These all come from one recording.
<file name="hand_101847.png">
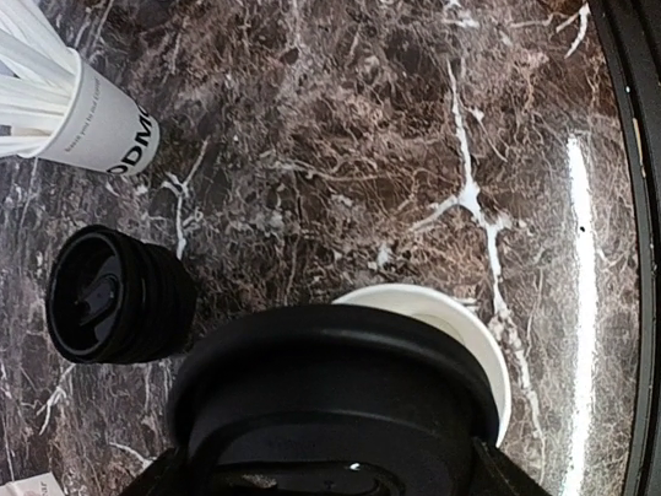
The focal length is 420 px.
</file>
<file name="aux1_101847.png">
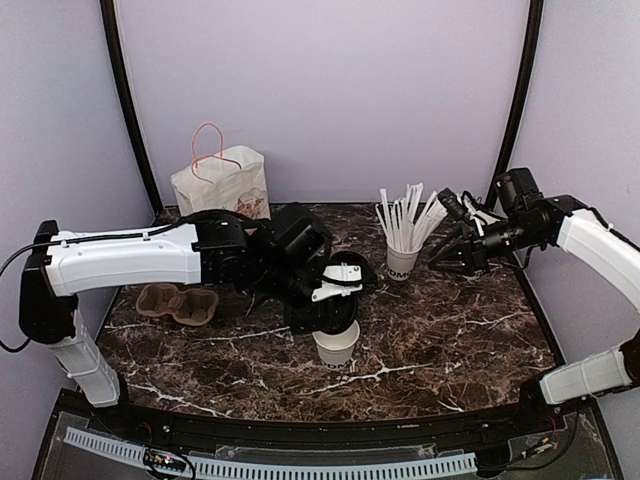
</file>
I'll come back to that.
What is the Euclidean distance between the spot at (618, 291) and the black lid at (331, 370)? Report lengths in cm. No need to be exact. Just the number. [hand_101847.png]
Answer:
23
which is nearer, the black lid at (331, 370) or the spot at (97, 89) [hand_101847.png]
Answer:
black lid at (331, 370)
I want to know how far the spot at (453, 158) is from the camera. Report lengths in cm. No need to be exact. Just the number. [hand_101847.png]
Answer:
26
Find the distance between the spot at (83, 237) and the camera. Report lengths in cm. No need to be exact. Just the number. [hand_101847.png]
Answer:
24
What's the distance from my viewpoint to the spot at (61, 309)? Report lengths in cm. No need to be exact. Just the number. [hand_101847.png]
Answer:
25
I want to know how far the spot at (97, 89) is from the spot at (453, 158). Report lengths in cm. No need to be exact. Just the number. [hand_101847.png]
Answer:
25
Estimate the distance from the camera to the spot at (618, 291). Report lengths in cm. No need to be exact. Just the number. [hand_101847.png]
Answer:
22
